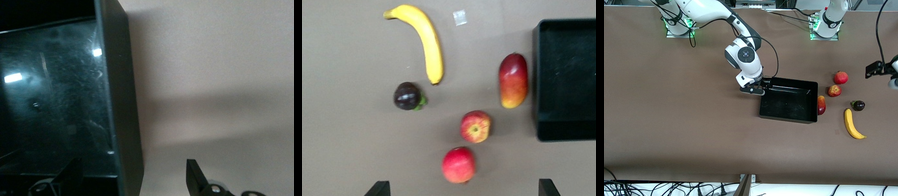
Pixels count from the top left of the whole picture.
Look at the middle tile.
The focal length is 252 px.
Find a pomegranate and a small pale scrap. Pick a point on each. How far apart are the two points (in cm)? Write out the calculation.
Pomegranate: pixel (459, 165), depth ≈ 56.0 cm
Small pale scrap: pixel (461, 17), depth ≈ 55.2 cm
Difference in the image plane ≈ 33.0 cm
Depth difference = 56.0 − 55.2 = 0.8 cm
Straight-line distance = √(difference in the image plane² + depth difference²) = √(33.0² + 0.8²) = 33.0 cm
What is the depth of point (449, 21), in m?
0.55
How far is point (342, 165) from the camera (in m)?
0.62
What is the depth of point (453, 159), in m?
0.56
